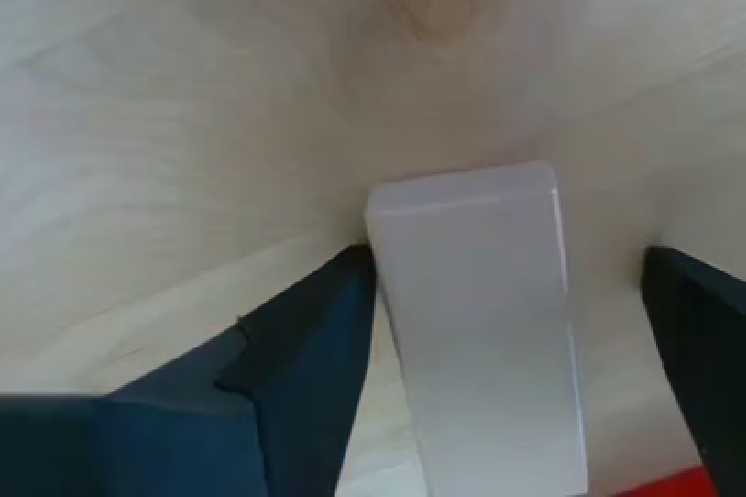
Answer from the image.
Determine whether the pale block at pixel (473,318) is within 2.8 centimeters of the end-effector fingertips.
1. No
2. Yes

2. Yes

